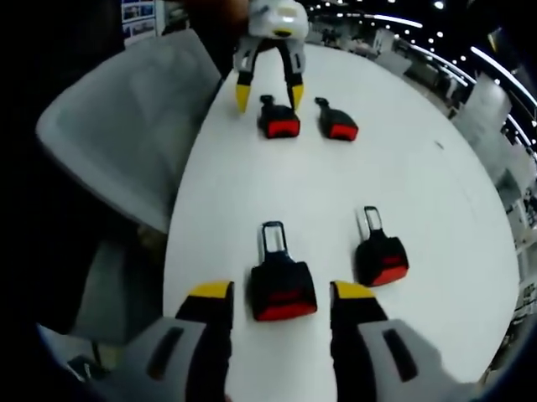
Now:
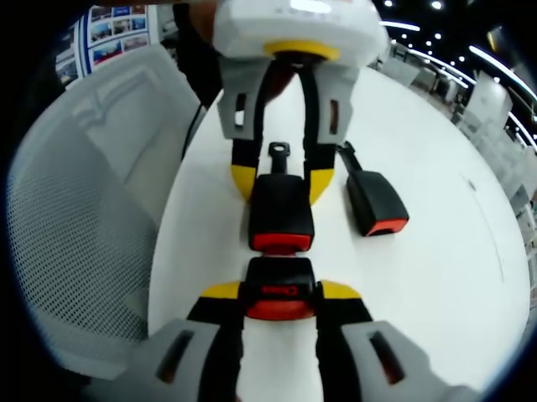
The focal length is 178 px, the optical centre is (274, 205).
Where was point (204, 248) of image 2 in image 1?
[230, 138]
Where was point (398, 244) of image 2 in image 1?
[356, 148]
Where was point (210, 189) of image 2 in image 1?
[233, 115]
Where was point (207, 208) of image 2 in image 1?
[232, 122]
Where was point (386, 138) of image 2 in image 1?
[357, 101]
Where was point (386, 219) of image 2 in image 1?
[340, 123]
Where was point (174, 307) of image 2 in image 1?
[207, 166]
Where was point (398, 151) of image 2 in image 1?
[365, 109]
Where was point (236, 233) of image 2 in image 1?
[250, 131]
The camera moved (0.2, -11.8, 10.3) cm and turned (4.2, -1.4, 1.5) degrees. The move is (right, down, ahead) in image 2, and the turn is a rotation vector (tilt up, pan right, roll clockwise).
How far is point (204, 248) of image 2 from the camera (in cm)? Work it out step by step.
Same point in image 1: (230, 138)
Lens distortion: too large to triangulate
Estimated depth ≈ 14.8 cm
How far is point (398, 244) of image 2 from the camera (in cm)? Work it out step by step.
Same point in image 1: (356, 148)
Lens distortion: too large to triangulate
Estimated depth ≈ 15.2 cm
